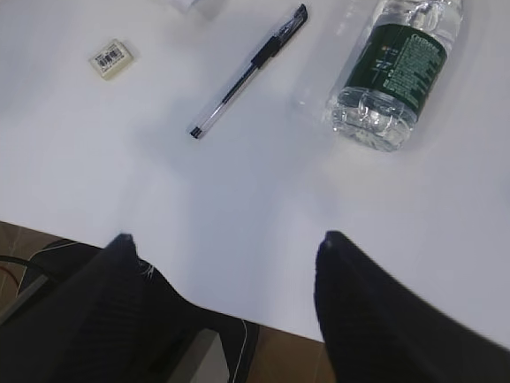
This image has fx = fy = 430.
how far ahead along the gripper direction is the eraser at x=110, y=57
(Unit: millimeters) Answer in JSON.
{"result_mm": 293}
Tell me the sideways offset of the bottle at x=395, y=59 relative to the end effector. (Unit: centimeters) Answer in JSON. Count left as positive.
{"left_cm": -12.7}
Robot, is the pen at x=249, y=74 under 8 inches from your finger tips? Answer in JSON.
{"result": false}
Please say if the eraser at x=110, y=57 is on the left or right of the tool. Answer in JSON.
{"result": "left"}
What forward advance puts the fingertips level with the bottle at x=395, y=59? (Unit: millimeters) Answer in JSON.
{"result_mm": 210}
